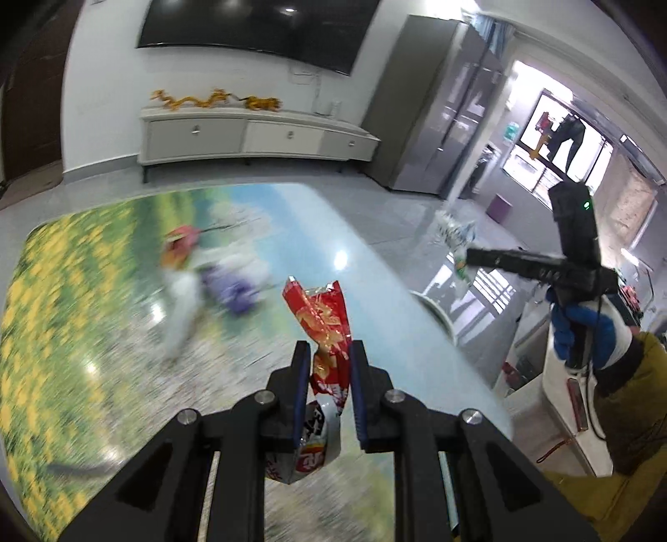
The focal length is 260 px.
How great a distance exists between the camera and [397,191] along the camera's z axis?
218.8 centimetres

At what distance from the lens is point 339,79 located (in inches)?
62.58

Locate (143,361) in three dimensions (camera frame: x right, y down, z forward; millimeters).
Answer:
(-174, 75, 183)

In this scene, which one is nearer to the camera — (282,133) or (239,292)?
(239,292)

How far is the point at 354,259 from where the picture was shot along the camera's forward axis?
15.47 inches

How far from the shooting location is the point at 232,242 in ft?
1.089

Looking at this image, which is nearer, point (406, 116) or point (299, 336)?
point (299, 336)

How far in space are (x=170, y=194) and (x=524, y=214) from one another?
4199mm

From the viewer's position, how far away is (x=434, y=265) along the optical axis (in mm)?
1442

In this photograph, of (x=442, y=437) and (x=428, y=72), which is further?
(x=428, y=72)

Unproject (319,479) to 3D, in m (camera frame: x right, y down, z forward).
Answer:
(-0.009, 0.165, 0.166)

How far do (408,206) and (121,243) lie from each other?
6.764 ft

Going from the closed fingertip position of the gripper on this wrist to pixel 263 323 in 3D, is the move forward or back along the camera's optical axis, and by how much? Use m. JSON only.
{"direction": "forward", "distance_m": 0.132}

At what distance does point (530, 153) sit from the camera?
262.7 cm

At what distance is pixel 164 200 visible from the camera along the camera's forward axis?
0.347 metres

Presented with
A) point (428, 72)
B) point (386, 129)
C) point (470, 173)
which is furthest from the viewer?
point (470, 173)

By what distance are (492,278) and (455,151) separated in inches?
54.64

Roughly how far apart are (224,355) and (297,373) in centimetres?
16.1

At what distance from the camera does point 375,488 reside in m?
0.170

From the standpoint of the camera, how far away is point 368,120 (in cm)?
201.1

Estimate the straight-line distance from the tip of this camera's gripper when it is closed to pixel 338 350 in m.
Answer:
0.021

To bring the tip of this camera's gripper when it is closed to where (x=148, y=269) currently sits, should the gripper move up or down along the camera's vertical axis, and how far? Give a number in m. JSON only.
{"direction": "up", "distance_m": 0.048}

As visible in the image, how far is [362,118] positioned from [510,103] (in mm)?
2639

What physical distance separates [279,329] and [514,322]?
66.70 inches

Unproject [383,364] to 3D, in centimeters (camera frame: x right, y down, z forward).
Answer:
(6.0, 9.4, 27.3)

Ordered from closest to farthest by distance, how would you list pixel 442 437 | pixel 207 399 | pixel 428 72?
1. pixel 442 437
2. pixel 207 399
3. pixel 428 72

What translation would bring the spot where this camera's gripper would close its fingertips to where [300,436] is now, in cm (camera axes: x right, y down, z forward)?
(-0.9, 1.5, -6.0)
